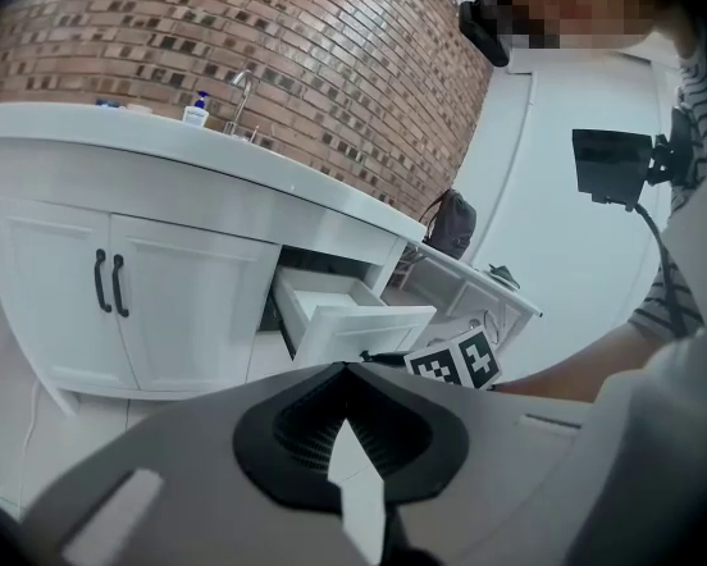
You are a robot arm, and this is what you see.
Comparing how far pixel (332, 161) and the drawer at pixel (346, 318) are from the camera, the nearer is the drawer at pixel (346, 318).
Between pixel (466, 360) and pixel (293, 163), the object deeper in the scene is pixel (293, 163).
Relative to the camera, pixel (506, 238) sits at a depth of 1.058 m.
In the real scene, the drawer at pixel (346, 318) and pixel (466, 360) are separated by 0.149 m, point to point.
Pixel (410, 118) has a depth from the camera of 0.822 m.
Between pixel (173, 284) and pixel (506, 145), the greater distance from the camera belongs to pixel (506, 145).
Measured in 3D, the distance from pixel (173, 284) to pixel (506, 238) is 1.554 m.
